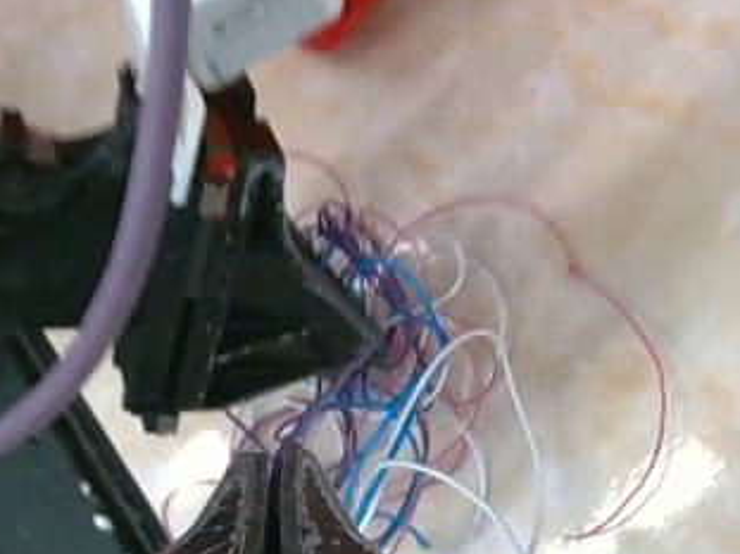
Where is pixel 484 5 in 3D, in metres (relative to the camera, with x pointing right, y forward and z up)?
(0.045, 0.386, 0.108)

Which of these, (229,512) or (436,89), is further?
(436,89)

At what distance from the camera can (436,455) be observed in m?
0.344

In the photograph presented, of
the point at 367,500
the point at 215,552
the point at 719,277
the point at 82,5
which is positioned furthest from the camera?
the point at 82,5

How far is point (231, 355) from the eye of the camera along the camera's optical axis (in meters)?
0.303

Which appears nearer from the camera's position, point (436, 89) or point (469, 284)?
point (469, 284)

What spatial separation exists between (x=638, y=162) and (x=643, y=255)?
0.035 metres

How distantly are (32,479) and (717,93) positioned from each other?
0.323m

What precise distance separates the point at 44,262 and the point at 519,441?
17.7 cm

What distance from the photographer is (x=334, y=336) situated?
0.322 meters

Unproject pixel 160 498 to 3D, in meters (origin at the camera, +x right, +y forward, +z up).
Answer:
(-0.089, 0.384, -0.094)

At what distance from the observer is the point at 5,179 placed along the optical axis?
243 mm

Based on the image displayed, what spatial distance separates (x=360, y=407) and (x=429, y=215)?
0.080 m

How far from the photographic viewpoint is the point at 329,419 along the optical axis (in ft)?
1.190

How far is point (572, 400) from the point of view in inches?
13.01

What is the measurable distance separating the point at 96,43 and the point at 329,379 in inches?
8.72

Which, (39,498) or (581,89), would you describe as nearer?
(581,89)

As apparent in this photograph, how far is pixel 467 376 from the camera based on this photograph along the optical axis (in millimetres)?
347

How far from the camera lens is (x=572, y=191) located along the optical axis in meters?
0.351

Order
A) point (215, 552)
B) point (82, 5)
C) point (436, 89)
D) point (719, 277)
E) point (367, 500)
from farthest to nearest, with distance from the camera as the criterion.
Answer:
point (82, 5)
point (436, 89)
point (367, 500)
point (719, 277)
point (215, 552)

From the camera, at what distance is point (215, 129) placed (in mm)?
253

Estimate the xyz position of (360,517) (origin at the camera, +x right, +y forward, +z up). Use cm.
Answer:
(-0.4, 34.7, -9.1)

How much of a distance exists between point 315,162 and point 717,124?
0.512ft
